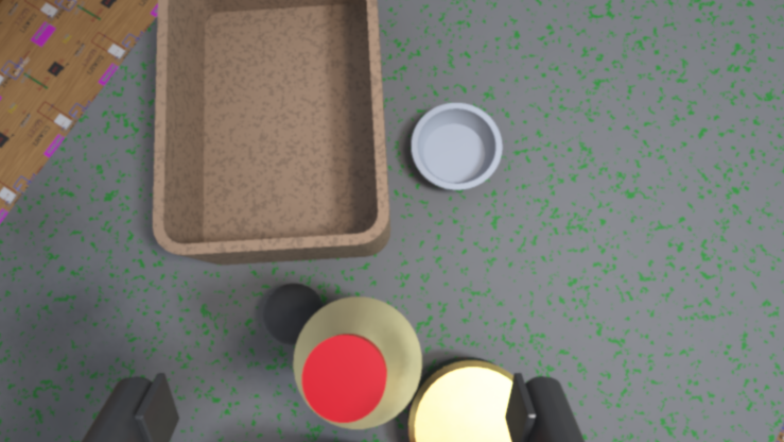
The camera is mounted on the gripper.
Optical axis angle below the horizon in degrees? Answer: 79 degrees
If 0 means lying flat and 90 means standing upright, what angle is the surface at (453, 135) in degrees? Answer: 0 degrees
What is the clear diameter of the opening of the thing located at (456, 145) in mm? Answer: 58 millimeters
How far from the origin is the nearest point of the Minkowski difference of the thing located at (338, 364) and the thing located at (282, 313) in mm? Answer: 6 millimeters
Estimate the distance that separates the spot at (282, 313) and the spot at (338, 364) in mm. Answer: 149 millimeters
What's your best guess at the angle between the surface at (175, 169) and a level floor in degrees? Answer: 90 degrees
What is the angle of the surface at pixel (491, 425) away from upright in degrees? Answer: 90 degrees
